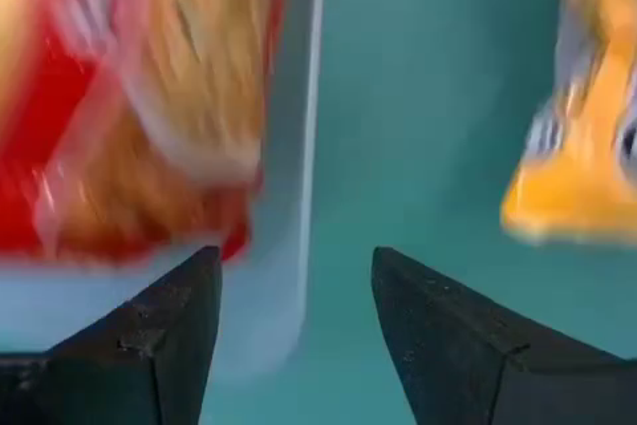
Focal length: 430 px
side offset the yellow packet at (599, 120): right by 6.7 centimetres
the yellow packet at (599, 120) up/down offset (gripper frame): up by 3.7 centimetres
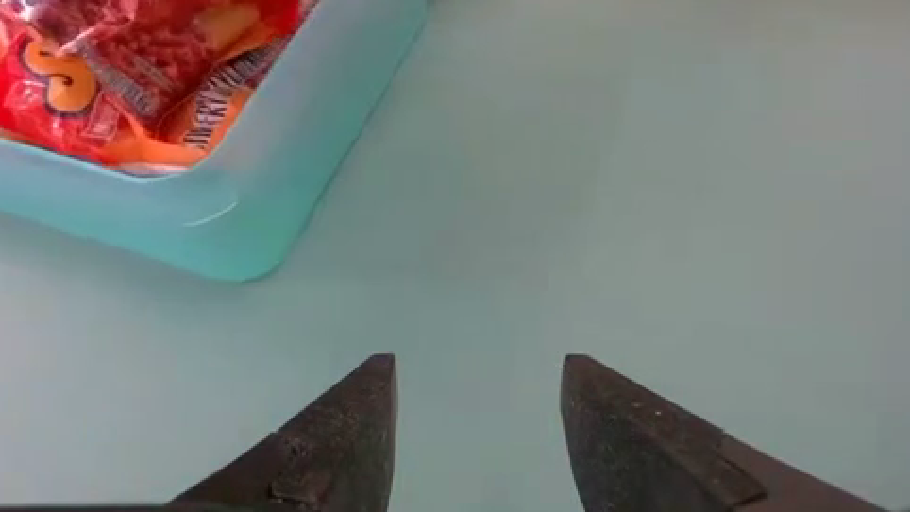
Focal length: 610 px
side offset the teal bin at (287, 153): left by 5.5 centimetres
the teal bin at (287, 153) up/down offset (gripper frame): up by 2.4 centimetres
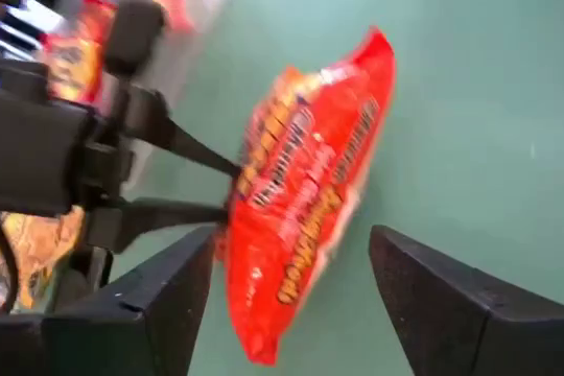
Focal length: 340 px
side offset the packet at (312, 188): right by 0.9 centimetres
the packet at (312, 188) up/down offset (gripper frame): up by 0.3 centimetres
